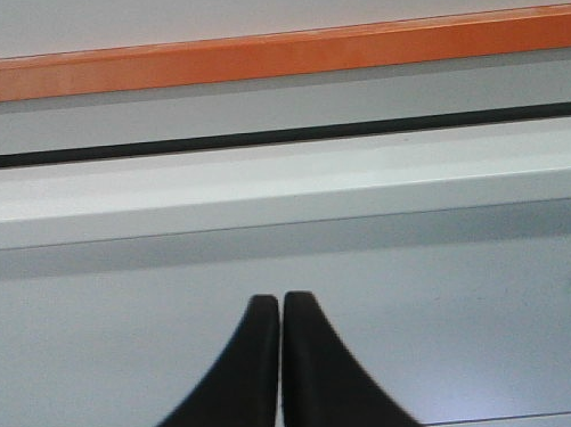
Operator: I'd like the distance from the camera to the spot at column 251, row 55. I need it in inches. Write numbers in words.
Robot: thirteen inches
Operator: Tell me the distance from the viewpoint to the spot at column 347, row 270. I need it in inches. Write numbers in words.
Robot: fourteen inches
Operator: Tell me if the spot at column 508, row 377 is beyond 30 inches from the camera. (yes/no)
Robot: no
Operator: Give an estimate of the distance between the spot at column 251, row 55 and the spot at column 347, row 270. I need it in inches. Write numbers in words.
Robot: six inches
